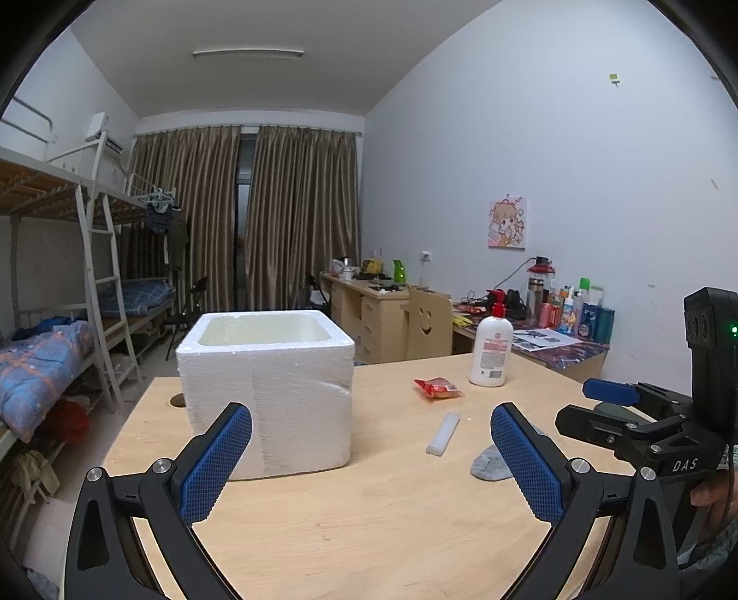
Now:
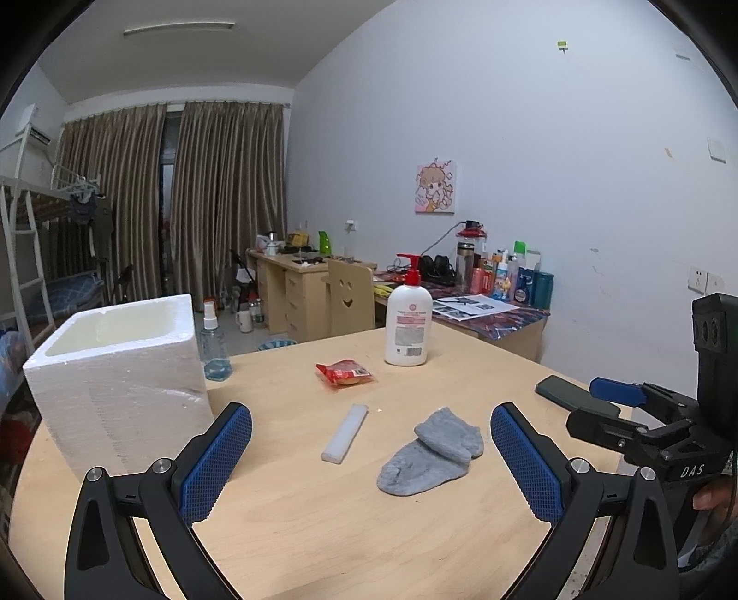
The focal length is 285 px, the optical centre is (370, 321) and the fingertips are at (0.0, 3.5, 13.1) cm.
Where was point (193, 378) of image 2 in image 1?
[348, 375]
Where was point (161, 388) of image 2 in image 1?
[320, 381]
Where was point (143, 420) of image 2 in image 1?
[296, 406]
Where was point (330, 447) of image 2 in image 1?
[433, 443]
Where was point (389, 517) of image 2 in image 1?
[481, 495]
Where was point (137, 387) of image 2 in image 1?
[301, 378]
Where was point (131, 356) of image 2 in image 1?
[301, 352]
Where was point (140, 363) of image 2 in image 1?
[308, 359]
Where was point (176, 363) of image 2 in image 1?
[339, 362]
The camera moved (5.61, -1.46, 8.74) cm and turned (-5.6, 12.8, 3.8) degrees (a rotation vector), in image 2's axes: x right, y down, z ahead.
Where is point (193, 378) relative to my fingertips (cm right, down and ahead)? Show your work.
In image 1: (348, 375)
Lens distortion: too large to triangulate
Depth by eye ≈ 18.9 cm
Right of the camera ≈ -13.8 cm
Down from the camera ≈ 4.5 cm
From the fingertips = (right, down, depth) − fingertips = (-13.8, 4.5, 18.9) − (0.0, 3.5, 13.1) = (-13.8, 1.0, 5.8) cm
Between the fingers? no
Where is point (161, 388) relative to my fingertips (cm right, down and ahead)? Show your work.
In image 1: (320, 381)
Lens distortion: too large to triangulate
Depth by eye ≈ 17.1 cm
Right of the camera ≈ -16.1 cm
Down from the camera ≈ 5.2 cm
From the fingertips = (right, down, depth) − fingertips = (-16.1, 5.2, 17.1) − (0.0, 3.5, 13.1) = (-16.1, 1.7, 4.0) cm
Between the fingers? no
